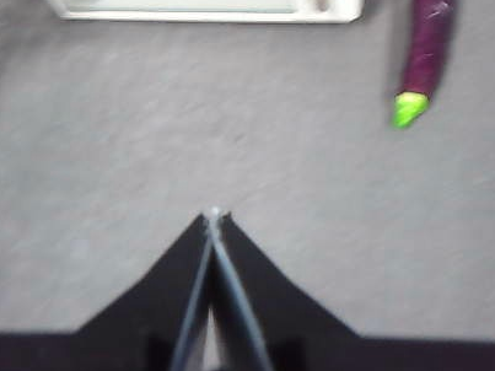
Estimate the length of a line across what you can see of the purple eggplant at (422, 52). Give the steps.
True size: about 3.5 cm
Opposite edges: (410, 50), (446, 56)
Apparent size = sqrt((446 - 410)^2 + (56 - 50)^2) = 36 px
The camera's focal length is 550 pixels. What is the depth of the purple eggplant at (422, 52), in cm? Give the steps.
Depth = focal length * true size / apparent size = 550 * 3.5 / 36 = 53.5 cm
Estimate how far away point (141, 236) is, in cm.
54.2
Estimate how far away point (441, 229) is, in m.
0.475
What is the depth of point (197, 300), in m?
0.096
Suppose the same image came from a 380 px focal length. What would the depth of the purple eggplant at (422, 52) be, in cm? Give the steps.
Depth = focal length * true size / apparent size = 380 * 3.5 / 36 = 36.9 cm
